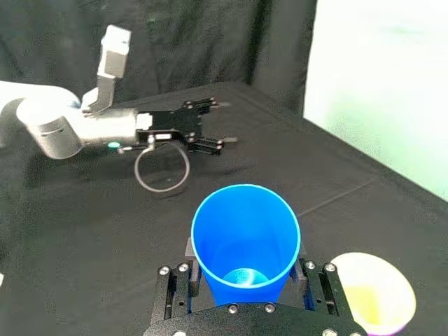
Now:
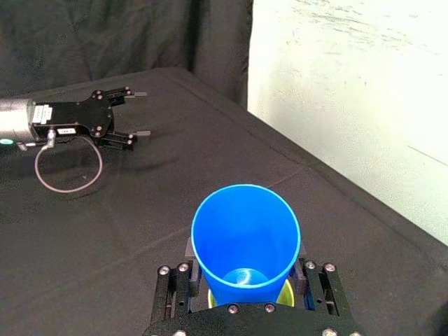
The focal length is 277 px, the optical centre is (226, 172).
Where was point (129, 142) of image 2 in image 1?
[219, 147]
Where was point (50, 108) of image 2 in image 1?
[151, 116]
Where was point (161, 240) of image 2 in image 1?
hidden
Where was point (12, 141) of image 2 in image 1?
[118, 145]
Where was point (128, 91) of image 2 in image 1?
[213, 101]
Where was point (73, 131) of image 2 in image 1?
[169, 136]
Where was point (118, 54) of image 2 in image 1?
[186, 69]
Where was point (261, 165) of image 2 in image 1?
[333, 174]
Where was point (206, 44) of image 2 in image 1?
[265, 59]
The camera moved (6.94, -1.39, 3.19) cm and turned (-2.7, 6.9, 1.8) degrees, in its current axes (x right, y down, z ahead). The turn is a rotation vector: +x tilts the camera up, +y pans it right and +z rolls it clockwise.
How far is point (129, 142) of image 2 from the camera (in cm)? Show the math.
In image 1: (219, 147)
Lens distortion: small
With the camera's turn undone = (219, 147) rotated by (2.7, -6.9, -1.8) degrees = (184, 134)
Parallax in x = 184 - 129 = 55 px
Pixels from centre = 184 - 226 = -42 px
Depth = (focal length × move right - pixels from centre × move ahead) / parallax = (277 × 6.94 - (-42) × 3.19) / 55 = (1922.38 - (-133.98)) / 55 = 2056.36 / 55 = 37.4 cm
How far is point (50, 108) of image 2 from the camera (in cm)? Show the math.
In image 1: (151, 116)
Lens distortion: small
With the camera's turn undone = (151, 116) rotated by (2.7, -6.9, -1.8) degrees = (111, 103)
Parallax in x = 111 - 50 = 61 px
Pixels from centre = 111 - 226 = -115 px
Depth = (focal length × move right - pixels from centre × move ahead) / parallax = (277 × 6.94 - (-115) × 3.19) / 61 = (1922.38 - (-366.85)) / 61 = 2289.23 / 61 = 37.5 cm
